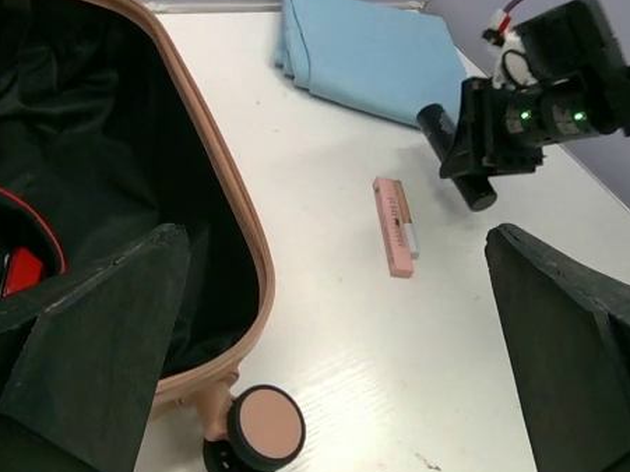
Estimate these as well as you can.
How far ahead of your fingertips is the black tube, counting only the way the gripper faces? Give it in inches. Round it. Just the number.
Answer:
10
How far ahead of your fingertips is the headphones, counting only the way the gripper faces? Give it in inches. Round it. Just the number.
Answer:
5
Left of the end effector or right of it, where's the headphones?
Answer:
left
I need to know whether the wheel seen at (264, 421) is less than 20in from the hand's fingertips.
Answer:
Yep
